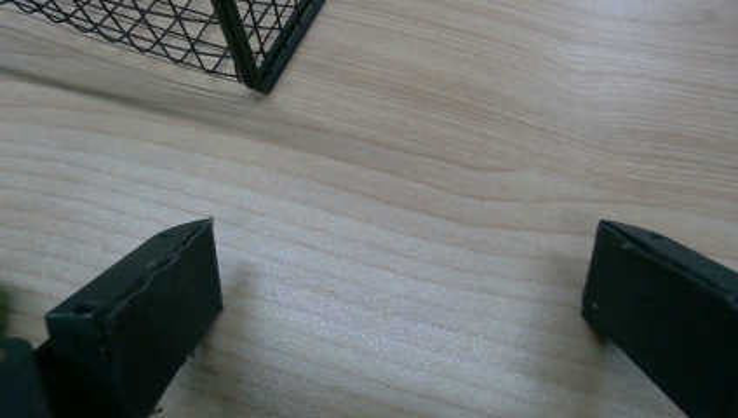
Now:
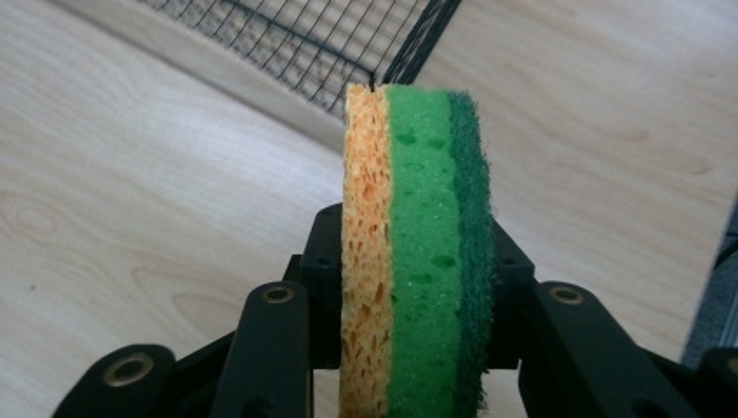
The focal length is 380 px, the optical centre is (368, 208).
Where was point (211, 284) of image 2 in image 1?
out of view
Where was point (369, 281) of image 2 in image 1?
moved
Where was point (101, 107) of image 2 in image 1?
out of view
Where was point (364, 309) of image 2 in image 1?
moved
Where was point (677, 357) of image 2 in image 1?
out of view
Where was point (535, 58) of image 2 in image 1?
out of view
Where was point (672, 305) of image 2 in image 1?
out of view
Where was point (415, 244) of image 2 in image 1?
moved
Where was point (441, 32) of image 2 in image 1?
out of view
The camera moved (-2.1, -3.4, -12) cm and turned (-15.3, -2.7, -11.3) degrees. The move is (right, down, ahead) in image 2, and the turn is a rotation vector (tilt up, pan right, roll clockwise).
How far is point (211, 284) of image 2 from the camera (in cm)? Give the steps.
In image 1: out of view, so can't triangulate
Estimated depth ≈ 21.3 cm
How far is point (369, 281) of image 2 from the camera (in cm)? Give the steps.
In image 1: it moved, so can't triangulate
Estimated depth ≈ 6.6 cm
